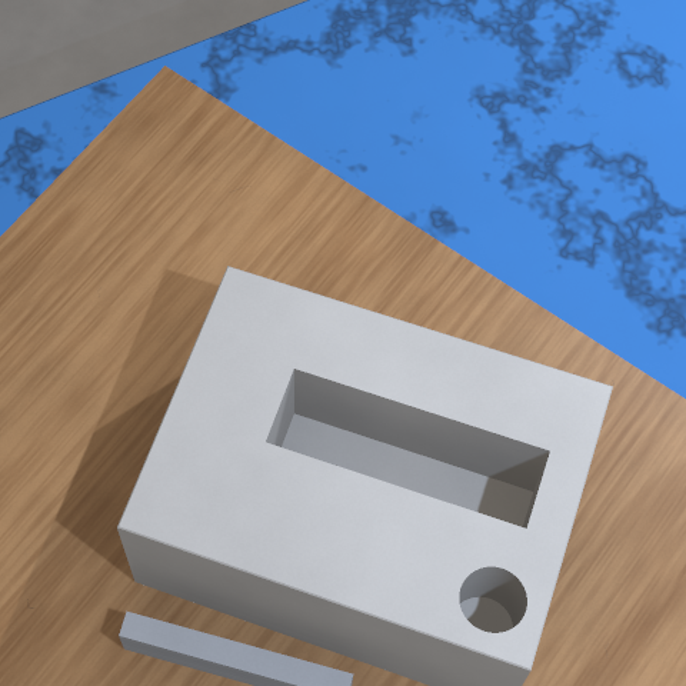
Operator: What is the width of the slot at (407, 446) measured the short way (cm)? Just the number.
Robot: 3
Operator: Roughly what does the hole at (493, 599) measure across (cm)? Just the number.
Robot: 2
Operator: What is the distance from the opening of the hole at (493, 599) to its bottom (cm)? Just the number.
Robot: 3
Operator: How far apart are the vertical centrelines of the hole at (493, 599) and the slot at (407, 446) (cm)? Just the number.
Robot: 6
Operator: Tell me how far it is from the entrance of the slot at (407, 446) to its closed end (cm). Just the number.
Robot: 4
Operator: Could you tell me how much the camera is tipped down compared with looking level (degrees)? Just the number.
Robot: 64
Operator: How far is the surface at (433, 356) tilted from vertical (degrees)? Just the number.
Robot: 90
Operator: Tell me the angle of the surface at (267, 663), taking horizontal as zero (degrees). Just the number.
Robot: 0
